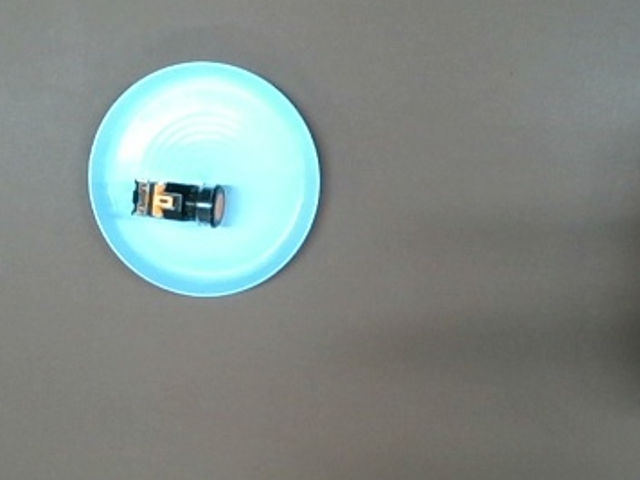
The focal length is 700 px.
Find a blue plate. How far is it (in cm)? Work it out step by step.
Position in the image: (200, 121)
Edges: (121, 96), (289, 263)
Size in pixels = sqrt((289 - 121)**2 + (263 - 96)**2) = 237 px
Real size ~ 18.9 cm
Distance from the camera = focal length * real size / size in pixels = 700 * 18.9 / 237 = 55.8 cm
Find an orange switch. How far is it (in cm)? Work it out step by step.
Position in the image: (182, 202)
Edges: (133, 200), (224, 207)
Size in pixels = sqrt((224 - 133)**2 + (207 - 200)**2) = 91 px
Real size ~ 7.2 cm
Distance from the camera = focal length * real size / size in pixels = 700 * 7.2 / 91 = 55.4 cm
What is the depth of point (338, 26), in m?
0.551
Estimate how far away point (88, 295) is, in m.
0.595
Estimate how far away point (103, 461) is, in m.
0.622
